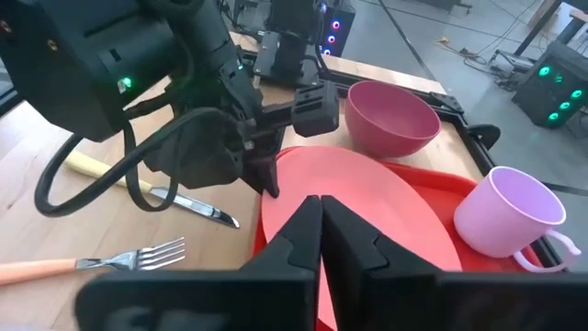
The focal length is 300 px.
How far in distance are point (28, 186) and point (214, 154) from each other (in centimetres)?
25.1

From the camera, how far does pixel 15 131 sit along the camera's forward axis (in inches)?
13.96

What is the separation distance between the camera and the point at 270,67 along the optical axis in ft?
1.851

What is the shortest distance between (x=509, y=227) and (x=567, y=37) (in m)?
4.211

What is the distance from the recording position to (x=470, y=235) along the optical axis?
37.5 cm

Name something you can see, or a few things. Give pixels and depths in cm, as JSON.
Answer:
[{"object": "plate", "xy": [368, 202], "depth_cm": 37.4}]

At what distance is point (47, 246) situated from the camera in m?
0.270

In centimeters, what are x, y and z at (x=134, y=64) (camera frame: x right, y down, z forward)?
(-8.0, -5.1, 15.0)

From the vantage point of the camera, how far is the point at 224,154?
0.196m

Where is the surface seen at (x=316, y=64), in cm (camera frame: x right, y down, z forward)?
(4.7, -20.2, 60.0)

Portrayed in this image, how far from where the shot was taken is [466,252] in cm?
38.0

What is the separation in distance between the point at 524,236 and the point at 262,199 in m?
0.300

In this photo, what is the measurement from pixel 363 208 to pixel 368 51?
3346 mm

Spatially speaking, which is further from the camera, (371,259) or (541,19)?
(541,19)

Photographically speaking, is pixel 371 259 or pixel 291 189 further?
pixel 291 189

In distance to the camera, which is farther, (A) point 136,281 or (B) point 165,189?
(B) point 165,189

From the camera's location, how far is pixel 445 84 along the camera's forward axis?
3.182 meters

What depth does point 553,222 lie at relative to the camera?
0.322 metres
